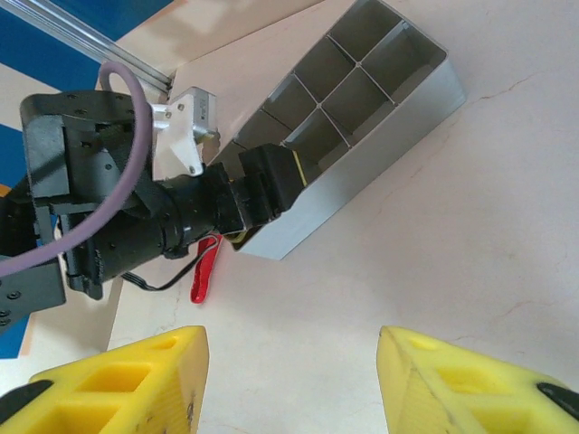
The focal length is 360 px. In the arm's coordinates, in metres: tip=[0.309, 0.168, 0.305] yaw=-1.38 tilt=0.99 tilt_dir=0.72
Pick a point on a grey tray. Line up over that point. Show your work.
Grey tray: at (373, 88)
Going straight down, the gripper lands at: (491, 344)
Gap right in the picture ≈ -0.071 m
Gap up in the picture ≈ 0.281 m
Picture right, in the arm's axes = (cos(yaw), sin(yaw)) = (cos(-1.38), sin(-1.38)) = (0.190, -0.982)
Picture up, in the arm's axes = (-sin(yaw), cos(yaw)) = (0.982, 0.190)
Move = gap right · picture right + gap up · picture up = -0.071 · (0.190, -0.982) + 0.281 · (0.982, 0.190) = (0.262, 0.123) m
Goal = tip + move = (0.309, 0.168) + (0.262, 0.123) = (0.571, 0.291) m
Distance to move = √(0.262² + 0.123²) = 0.289 m
Lined up before moving (within 0.02 m)? 0.289 ≥ 0.02, so no
